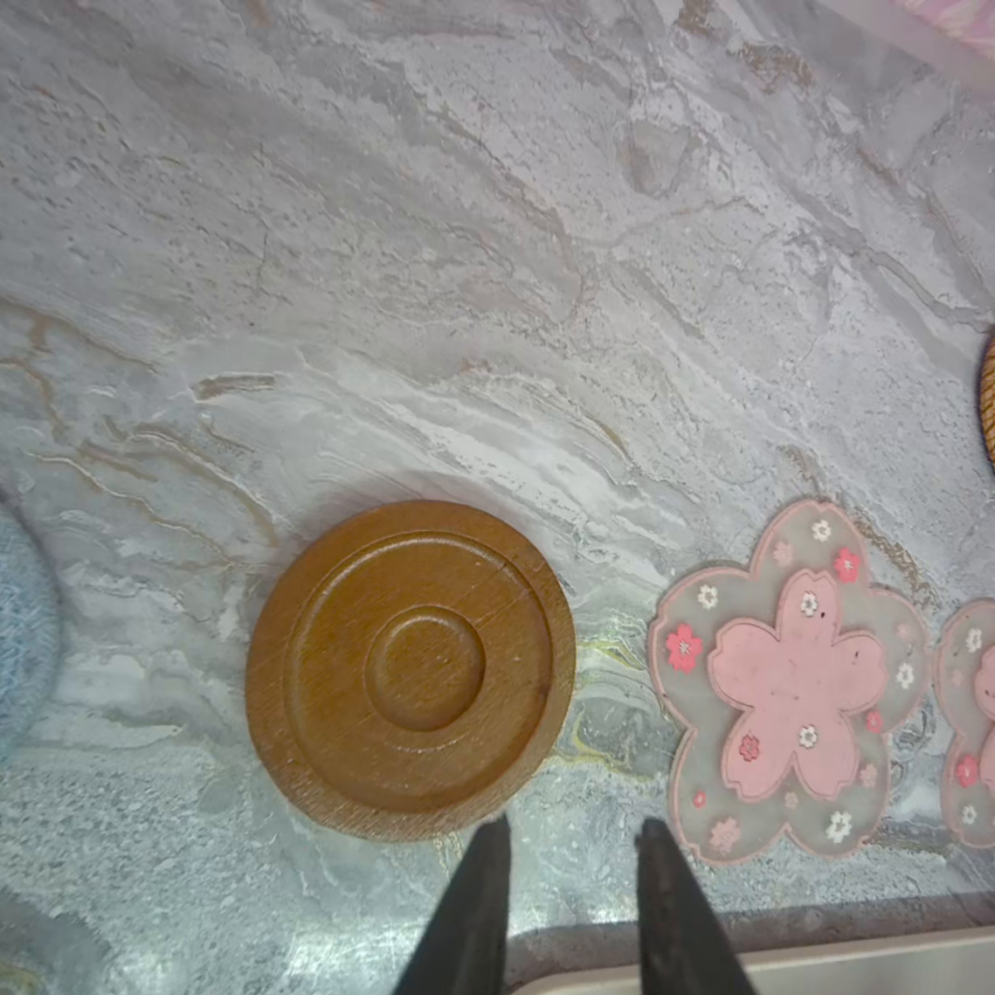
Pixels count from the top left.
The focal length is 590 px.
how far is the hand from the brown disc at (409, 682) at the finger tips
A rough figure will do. Distance is 12 centimeters.
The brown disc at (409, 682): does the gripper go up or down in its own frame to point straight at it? Go down.
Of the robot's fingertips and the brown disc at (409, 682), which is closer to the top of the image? The brown disc at (409, 682) is closer to the top edge than the robot's fingertips.
